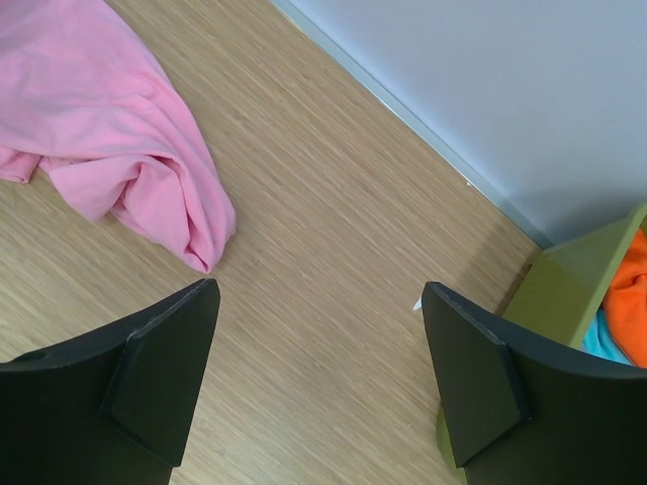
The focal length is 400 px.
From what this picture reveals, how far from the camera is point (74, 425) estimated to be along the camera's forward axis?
0.066 meters

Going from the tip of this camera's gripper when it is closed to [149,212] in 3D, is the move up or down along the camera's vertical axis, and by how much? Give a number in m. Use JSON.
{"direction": "up", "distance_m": 0.045}

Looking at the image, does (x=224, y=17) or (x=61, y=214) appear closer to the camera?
(x=61, y=214)

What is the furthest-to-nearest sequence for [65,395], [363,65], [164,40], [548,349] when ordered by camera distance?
[363,65]
[164,40]
[548,349]
[65,395]

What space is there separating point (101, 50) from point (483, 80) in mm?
440

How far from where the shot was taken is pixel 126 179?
0.341 m

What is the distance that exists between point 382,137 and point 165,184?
11.77 inches

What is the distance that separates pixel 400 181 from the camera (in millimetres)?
524

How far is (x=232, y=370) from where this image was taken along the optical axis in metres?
0.405

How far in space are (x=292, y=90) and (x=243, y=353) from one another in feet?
1.079

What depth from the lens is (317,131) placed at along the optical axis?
505mm

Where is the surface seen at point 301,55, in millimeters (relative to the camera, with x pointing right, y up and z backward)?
(-31, 250, -526)

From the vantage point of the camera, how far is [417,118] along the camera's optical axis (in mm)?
569

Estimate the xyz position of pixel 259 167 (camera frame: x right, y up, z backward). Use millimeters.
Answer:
(-78, 89, -468)

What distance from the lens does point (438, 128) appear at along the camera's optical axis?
572 mm

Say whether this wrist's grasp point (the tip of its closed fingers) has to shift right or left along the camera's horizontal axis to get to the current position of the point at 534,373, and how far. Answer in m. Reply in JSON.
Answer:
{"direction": "right", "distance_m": 0.041}

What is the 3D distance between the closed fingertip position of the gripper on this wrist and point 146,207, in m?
0.267

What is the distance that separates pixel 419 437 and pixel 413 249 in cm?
22.0

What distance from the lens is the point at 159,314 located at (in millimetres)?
104

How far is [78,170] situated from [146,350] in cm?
30.3

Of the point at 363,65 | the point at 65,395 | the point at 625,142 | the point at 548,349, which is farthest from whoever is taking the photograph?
the point at 363,65

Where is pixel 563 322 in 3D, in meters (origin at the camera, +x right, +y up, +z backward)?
(0.222, -0.075, -0.366)

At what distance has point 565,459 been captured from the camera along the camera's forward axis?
0.066 metres

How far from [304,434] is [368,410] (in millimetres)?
75

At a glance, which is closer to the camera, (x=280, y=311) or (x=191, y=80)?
(x=280, y=311)

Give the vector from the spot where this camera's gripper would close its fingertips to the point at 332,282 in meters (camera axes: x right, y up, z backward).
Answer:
(0.011, -0.029, -0.311)

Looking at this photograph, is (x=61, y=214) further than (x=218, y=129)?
No
